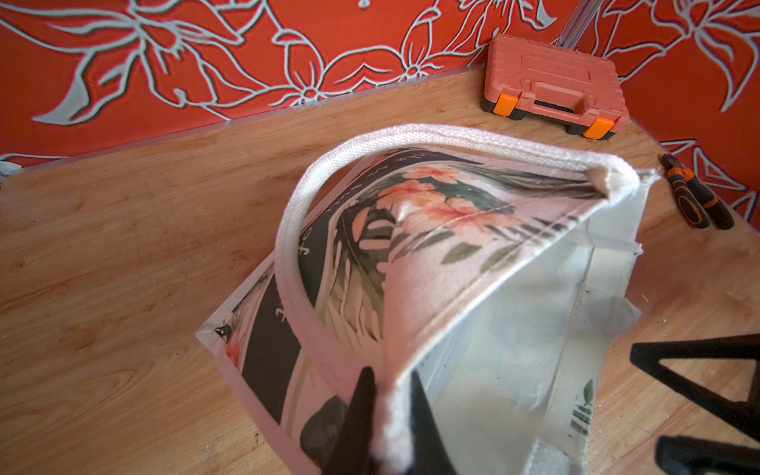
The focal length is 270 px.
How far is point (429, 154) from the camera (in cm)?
17.0
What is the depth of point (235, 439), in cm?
28.1
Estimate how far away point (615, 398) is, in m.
0.330
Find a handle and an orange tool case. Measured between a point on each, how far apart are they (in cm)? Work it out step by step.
Handle: at (698, 187), depth ≈ 48.5 cm
Orange tool case: at (550, 81), depth ≈ 52.2 cm
Gap across the image ≈ 31.8 cm
Depth gap = 52.2 - 48.5 = 3.7 cm
Distance = √(gap across the image² + depth gap²) = √(31.8² + 3.7²) = 32.0 cm
